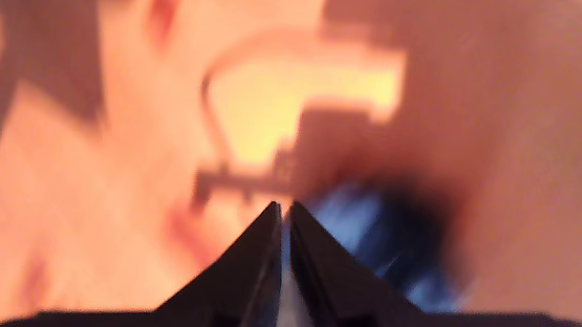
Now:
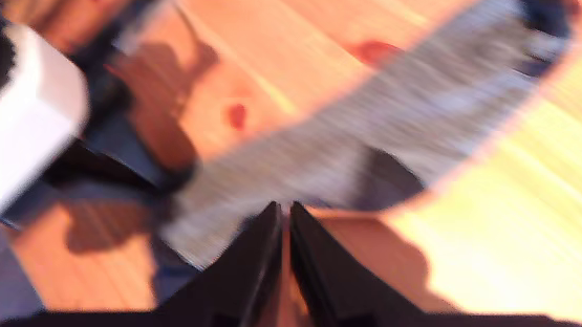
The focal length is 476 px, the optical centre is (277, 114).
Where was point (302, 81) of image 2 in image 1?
[108, 253]
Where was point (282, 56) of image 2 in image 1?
[90, 210]
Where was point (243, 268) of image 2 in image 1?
on the gripper
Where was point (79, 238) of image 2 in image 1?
out of view
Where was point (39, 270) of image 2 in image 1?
out of view
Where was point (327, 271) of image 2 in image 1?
on the gripper
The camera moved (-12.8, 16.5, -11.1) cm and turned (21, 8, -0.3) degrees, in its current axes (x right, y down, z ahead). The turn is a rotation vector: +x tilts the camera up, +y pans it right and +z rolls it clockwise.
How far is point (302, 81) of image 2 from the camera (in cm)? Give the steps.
In image 1: (108, 253)
Lens distortion: small
Without the rotation = (108, 253) rotated by (-21, -8, 0.3) degrees = (-21, 496)
Parallax in y = 496 − 81 = 415 px
Pixels from centre = 496 − 114 = 382 px
Depth = (focal length × move down − pixels from centre × move ahead) ÷ parallax = (476 × 16.5 − 382 × (-11.1)) ÷ 415 = (7854 − (-4240.2)) ÷ 415 = 12094.2 ÷ 415 = 29.1 cm
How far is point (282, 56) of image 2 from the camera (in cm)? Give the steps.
In image 1: (90, 210)
Lens distortion: small
Without the rotation = (90, 210) rotated by (-21, -8, 0.3) degrees = (-34, 432)
Parallax in y = 432 − 56 = 376 px
Pixels from centre = 432 − 114 = 318 px
Depth = (focal length × move down − pixels from centre × move ahead) ÷ parallax = (476 × 16.5 − 318 × (-11.1)) ÷ 376 = (7854 − (-3529.8)) ÷ 376 = 11383.8 ÷ 376 = 30.3 cm
